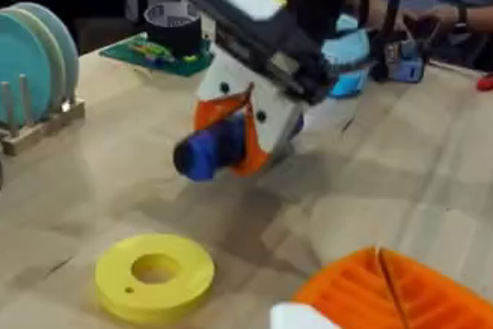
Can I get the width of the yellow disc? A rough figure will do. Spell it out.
Eighty-five millimetres.
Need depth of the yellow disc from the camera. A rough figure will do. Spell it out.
Four hundred thirty-two millimetres.
